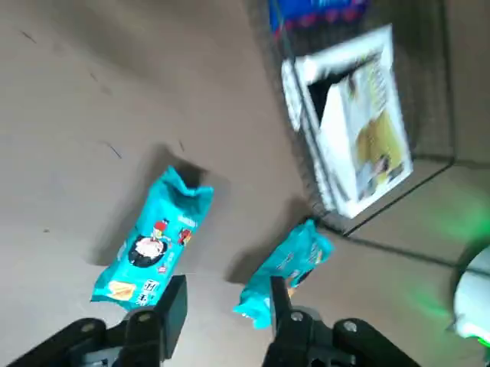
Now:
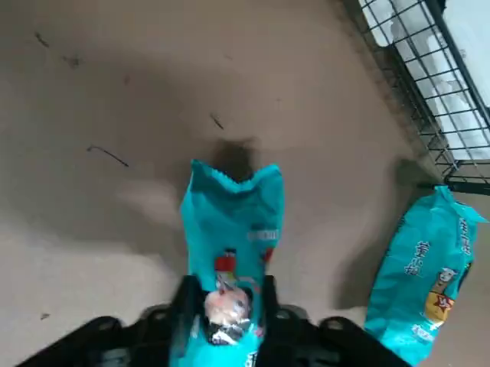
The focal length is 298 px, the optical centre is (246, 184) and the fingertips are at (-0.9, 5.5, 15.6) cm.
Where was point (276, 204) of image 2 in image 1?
[202, 209]
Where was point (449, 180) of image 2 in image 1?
[321, 219]
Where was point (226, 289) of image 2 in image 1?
[154, 239]
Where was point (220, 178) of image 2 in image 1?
[180, 181]
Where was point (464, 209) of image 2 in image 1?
[319, 239]
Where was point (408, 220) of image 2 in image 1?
[289, 237]
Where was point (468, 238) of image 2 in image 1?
[315, 256]
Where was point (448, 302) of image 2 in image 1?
[290, 289]
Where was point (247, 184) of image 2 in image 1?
[192, 192]
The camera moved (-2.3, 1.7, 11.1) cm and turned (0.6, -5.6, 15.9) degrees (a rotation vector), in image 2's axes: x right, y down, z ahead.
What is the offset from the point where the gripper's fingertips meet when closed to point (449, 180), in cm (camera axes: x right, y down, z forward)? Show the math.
Same point in image 1: (321, 219)
Lens distortion: small
Corrected for the turn = (321, 219) rotated by (-0.6, 5.6, -15.9) degrees = (360, 197)
Shift in x = 360 - 449 = -89 px
Pixels from centre = 360 - 246 = 114 px
Depth = (focal length × move right - pixels from centre × move ahead) / shift = (298 × (-2.3) - 114 × 11.1) / (-89) = (-685.4 - 1265.4) / (-89) = -1950.8 / (-89) = 21.9 cm
Right of the camera ≈ 15.1 cm
Down from the camera ≈ -0.3 cm
Offset = (right, down, depth) - fingertips = (15.1, -0.3, 21.9) - (-0.9, 5.5, 15.6) = (16.0, -5.8, 6.3) cm
Would the fingertips close on that exact spot? no
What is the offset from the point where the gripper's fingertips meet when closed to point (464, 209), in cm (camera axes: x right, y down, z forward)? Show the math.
Same point in image 1: (319, 239)
Lens distortion: small
Corrected for the turn = (319, 239) rotated by (-0.6, 5.6, -15.9) degrees = (364, 217)
Shift in x = 364 - 464 = -100 px
Pixels from centre = 364 - 246 = 118 px
Depth = (focal length × move right - pixels from centre × move ahead) / shift = (298 × (-2.3) - 118 × 11.1) / (-100) = (-685.4 - 1309.8) / (-100) = -1995.2 / (-100) = 20.0 cm
Right of the camera ≈ 14.9 cm
Down from the camera ≈ 1.7 cm
Offset = (right, down, depth) - fingertips = (14.9, 1.7, 20.0) - (-0.9, 5.5, 15.6) = (15.8, -3.8, 4.4) cm
Would the fingertips close on that exact spot? no
